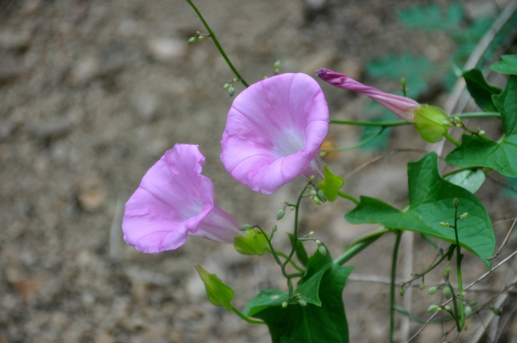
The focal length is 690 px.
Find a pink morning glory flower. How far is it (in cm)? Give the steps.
Position in the image: (275, 132)
Edge pixels: (245, 184), (309, 76)
Size in pixels = √((309 - 245)² + (184 - 76)²) = 126 px
Actual size ≈ 5.3 cm
Distance from the camera = focal length · actual size / size in pixels = 690 · 5.3 / 126 = 29.0 cm
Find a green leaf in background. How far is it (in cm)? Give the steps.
Position in the image: (433, 210)
Edge pixels: (361, 197), (493, 227)
Size in pixels = √((493 - 361)² + (227 - 197)²) = 135 px
Actual size ≈ 6.0 cm
Distance from the camera = focal length · actual size / size in pixels = 690 · 6.0 / 135 = 30.7 cm
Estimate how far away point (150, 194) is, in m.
0.314
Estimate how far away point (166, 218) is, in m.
0.318
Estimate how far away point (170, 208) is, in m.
0.319
